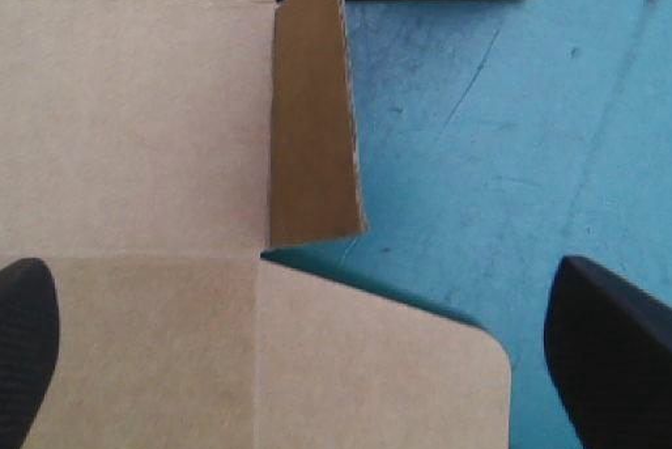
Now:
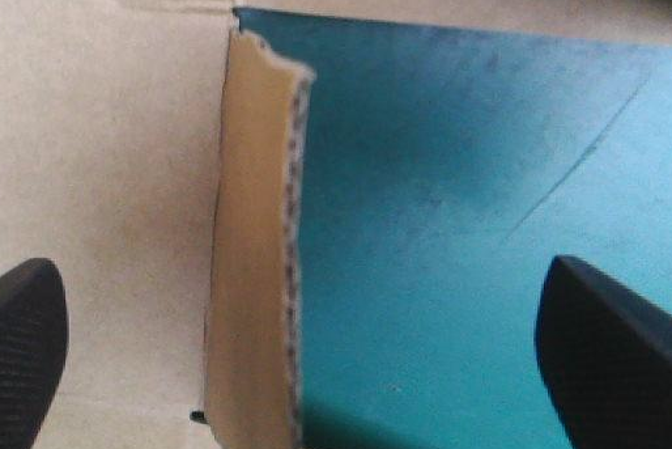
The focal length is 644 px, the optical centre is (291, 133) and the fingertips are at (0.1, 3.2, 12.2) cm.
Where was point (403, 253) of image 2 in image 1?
[384, 147]
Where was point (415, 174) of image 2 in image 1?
[385, 93]
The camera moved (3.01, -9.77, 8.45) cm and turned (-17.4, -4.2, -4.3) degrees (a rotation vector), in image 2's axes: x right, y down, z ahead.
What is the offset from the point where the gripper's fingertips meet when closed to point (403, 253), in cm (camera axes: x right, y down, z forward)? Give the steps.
In image 1: (384, 147)
Lens distortion: small
Without the rotation = (384, 147) rotated by (17.4, 4.2, 4.3) degrees = (444, -45)
Shift in y = -45 − 253 = -298 px
Pixels from centre = -45 − 133 = -178 px
Depth = (focal length × move down − pixels from centre × move ahead) ÷ shift = (644 × (-9.77) − (-178) × 8.45) ÷ (-298) = (-6291.88 − (-1504.1)) ÷ (-298) = -4787.78 ÷ (-298) = 16.1 cm
Right of the camera = (x − centre x) × depth ÷ focal length = (403 − 291) × 16.1 ÷ 644 = 2.8 cm
Down from the camera = (y − centre y) × depth ÷ focal length = (253 − 133) × 16.1 ÷ 644 = 3.0 cm
From the fingertips = (right, down, depth) − fingertips = (2.8, 3.0, 16.1) − (0.1, 3.2, 12.2) = (2.7, -0.2, 3.9) cm
Between the fingers? no
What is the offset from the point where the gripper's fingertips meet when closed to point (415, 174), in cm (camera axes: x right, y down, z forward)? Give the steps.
In image 1: (385, 93)
Lens distortion: small
Without the rotation = (385, 93) rotated by (17.4, 4.2, 4.3) degrees = (453, -106)
Shift in y = -106 − 174 = -280 px
Pixels from centre = -106 − 133 = -239 px
Depth = (focal length × move down − pixels from centre × move ahead) ÷ shift = (644 × (-9.77) − (-239) × 8.45) ÷ (-280) = (-6291.88 − (-2019.55)) ÷ (-280) = -4272.33 ÷ (-280) = 15.3 cm
Right of the camera = (x − centre x) × depth ÷ focal length = (415 − 291) × 15.3 ÷ 644 = 2.9 cm
Down from the camera = (y − centre y) × depth ÷ focal length = (174 − 133) × 15.3 ÷ 644 = 1.0 cm
From the fingertips = (right, down, depth) − fingertips = (2.9, 1.0, 15.3) − (0.1, 3.2, 12.2) = (2.8, -2.2, 3.1) cm
Between the fingers? no
